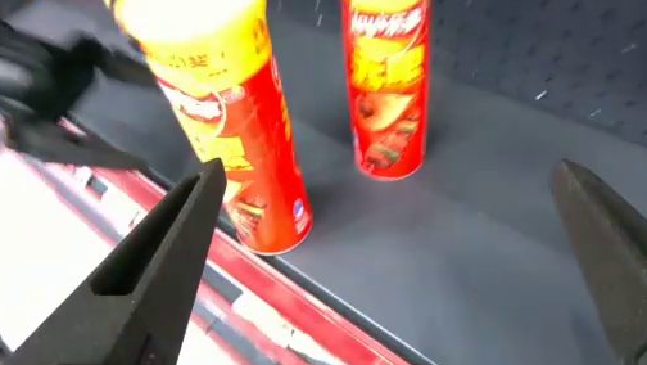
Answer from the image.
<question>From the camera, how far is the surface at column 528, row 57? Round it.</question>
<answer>Estimated at 40cm.</answer>
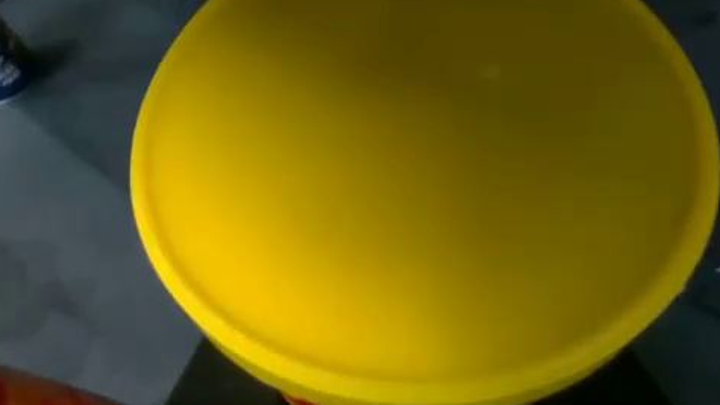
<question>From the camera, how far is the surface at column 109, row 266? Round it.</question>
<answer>Estimated at 32cm.</answer>
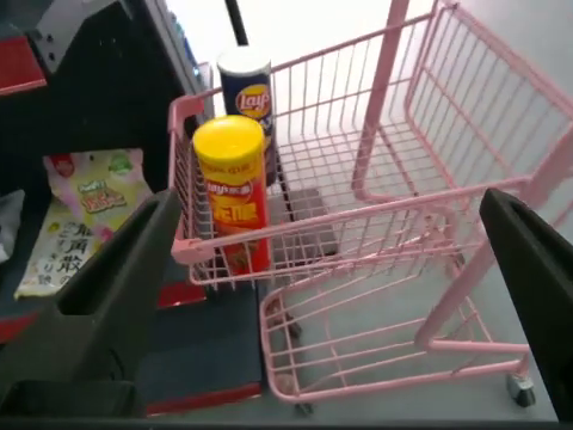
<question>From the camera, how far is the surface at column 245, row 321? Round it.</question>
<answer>Estimated at 100cm.</answer>
